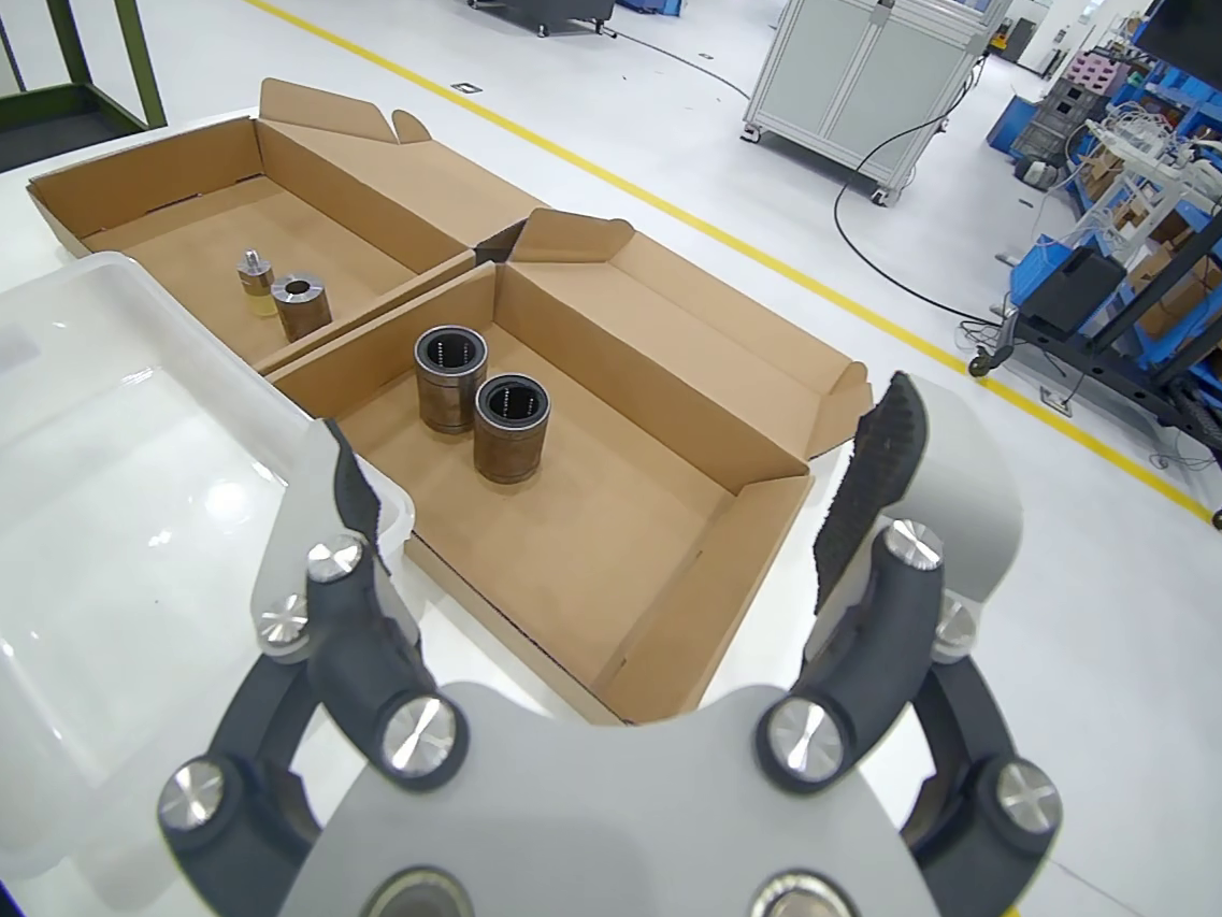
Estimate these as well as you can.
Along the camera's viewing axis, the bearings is 0.37 m out.
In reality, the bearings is 0.05 m wide.
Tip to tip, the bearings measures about 0.09 m.
